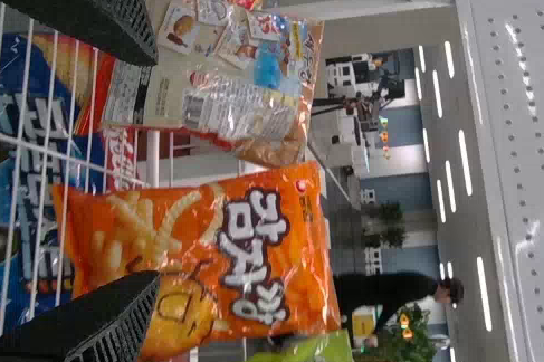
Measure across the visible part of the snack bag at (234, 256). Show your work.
Actual size ≈ 20.8 cm
Endpoints: (75, 280), (323, 243)
Size in pixels = √((323 − 75)² + (280 − 243)²) = 251 px
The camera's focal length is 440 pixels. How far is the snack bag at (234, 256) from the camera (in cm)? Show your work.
Depth = focal length × actual size / size in pixels = 440 × 20.8 / 251 = 36.5 cm
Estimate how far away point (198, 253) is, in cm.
35.0
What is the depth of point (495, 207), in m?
0.411
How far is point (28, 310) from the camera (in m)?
0.366
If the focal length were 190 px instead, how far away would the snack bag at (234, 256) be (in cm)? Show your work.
Depth = focal length × actual size / size in pixels = 190 × 20.8 / 251 = 15.7 cm
